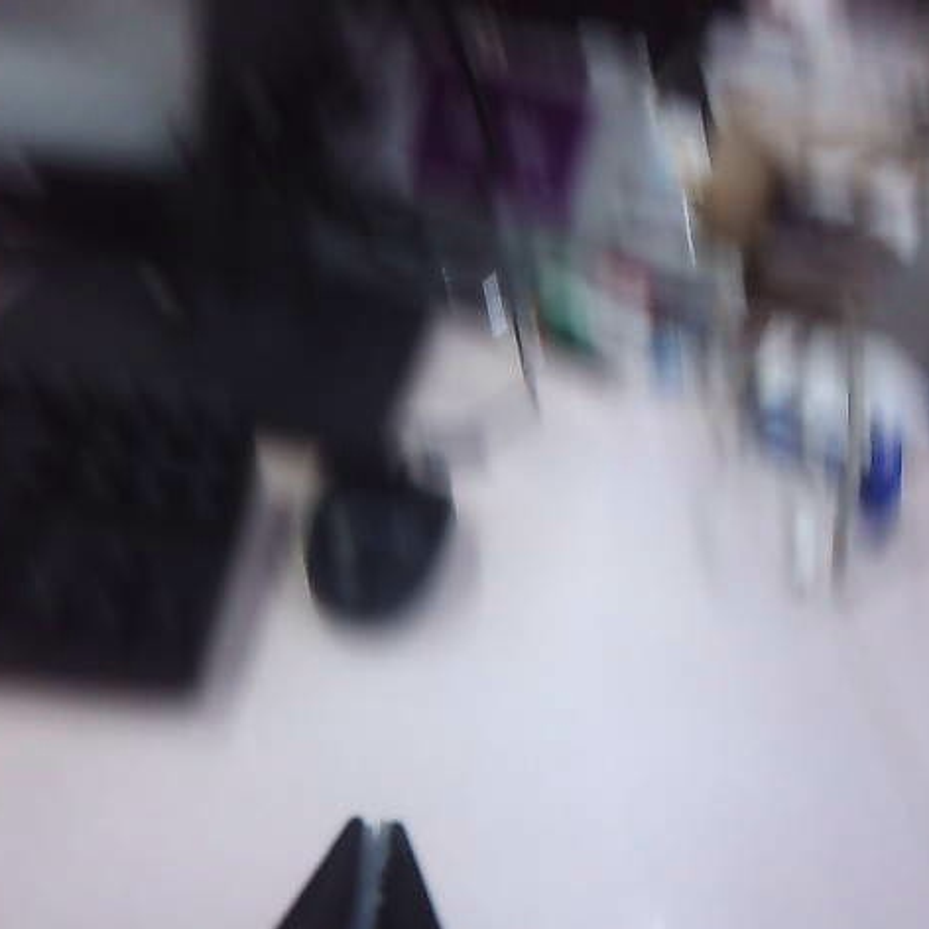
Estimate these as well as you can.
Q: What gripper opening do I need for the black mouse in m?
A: 0.057
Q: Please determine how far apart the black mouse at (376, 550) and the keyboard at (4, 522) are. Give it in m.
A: 0.133
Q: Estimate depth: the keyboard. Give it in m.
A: 0.315
